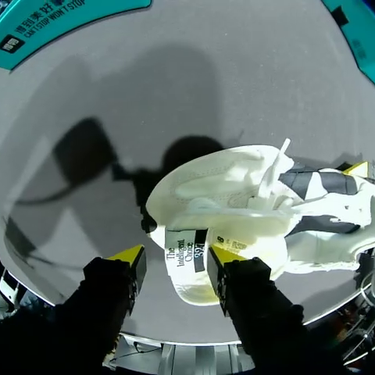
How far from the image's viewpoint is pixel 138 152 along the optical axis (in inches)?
6.57

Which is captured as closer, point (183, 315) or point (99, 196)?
point (99, 196)

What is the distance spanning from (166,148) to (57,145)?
15.3cm

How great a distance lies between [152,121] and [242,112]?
95 mm

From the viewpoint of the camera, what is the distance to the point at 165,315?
220 millimetres

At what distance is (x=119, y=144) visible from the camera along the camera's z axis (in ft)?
0.543

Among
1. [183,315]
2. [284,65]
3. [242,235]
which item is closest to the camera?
[242,235]

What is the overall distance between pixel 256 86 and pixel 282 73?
4.7cm

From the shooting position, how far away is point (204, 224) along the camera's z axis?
0.111 m

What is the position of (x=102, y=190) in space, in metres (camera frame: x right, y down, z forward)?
(-0.099, 0.003, 0.176)

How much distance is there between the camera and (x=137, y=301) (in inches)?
8.43

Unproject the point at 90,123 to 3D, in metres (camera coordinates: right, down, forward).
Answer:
(-0.113, -0.075, 0.161)

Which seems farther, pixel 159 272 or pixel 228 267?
pixel 159 272

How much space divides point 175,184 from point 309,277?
283mm

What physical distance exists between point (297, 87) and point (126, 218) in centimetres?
26.7

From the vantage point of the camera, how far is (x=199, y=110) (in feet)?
0.512

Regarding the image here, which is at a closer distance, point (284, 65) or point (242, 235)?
point (242, 235)

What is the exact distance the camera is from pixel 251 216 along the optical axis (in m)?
0.105

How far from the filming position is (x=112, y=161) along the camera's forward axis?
0.170 meters

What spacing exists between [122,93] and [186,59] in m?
0.082

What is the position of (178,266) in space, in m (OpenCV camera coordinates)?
(-0.006, 0.056, 0.108)

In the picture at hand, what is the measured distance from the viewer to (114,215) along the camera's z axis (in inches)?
7.18

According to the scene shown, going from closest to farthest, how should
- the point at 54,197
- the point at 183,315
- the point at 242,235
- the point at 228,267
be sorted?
1. the point at 228,267
2. the point at 242,235
3. the point at 54,197
4. the point at 183,315
